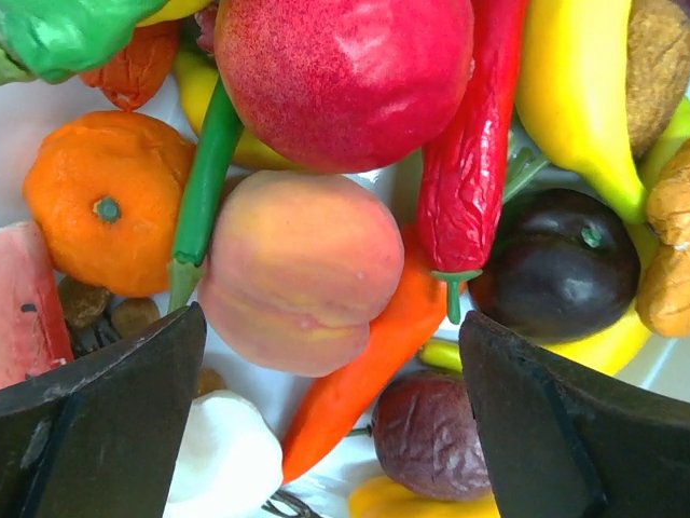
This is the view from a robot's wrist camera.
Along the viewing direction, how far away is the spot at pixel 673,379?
7.8 inches.
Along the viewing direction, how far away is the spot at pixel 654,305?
6.3 inches.
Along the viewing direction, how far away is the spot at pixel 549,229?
6.8 inches.
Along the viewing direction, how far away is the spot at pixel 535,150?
7.3 inches.
